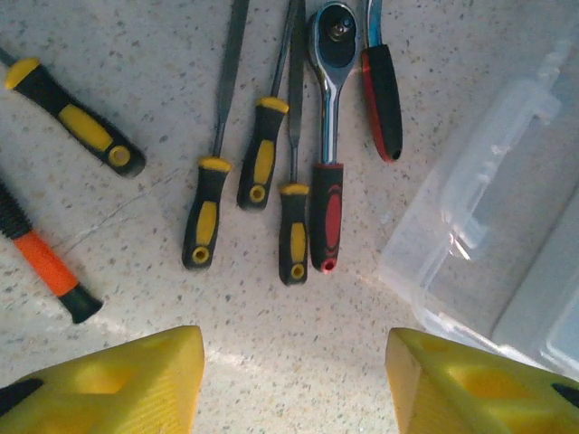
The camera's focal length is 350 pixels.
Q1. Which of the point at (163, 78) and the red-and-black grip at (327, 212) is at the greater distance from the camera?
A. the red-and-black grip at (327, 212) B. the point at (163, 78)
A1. A.

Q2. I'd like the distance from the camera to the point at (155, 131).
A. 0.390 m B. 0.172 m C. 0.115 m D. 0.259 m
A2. B.

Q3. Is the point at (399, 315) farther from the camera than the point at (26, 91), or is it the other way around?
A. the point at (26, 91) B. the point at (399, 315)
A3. B.

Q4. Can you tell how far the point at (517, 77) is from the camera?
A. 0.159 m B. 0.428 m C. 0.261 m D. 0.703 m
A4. C.

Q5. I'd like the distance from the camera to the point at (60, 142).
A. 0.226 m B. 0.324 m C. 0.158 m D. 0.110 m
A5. C.

